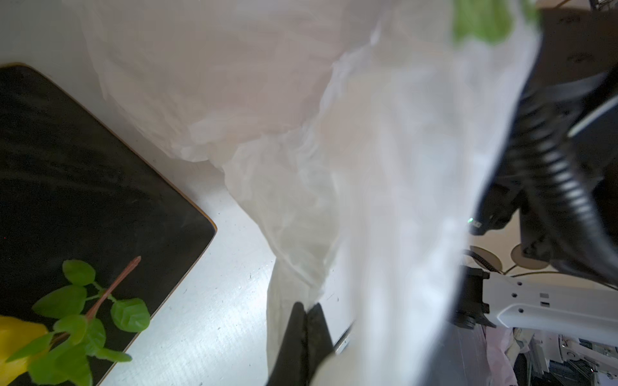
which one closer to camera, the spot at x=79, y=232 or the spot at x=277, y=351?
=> The spot at x=277, y=351.
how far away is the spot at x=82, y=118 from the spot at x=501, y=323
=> 542 millimetres.
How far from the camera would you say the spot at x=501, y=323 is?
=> 310 millimetres.
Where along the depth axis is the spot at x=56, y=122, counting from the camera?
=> 175 millimetres.
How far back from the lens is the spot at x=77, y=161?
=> 181 millimetres.
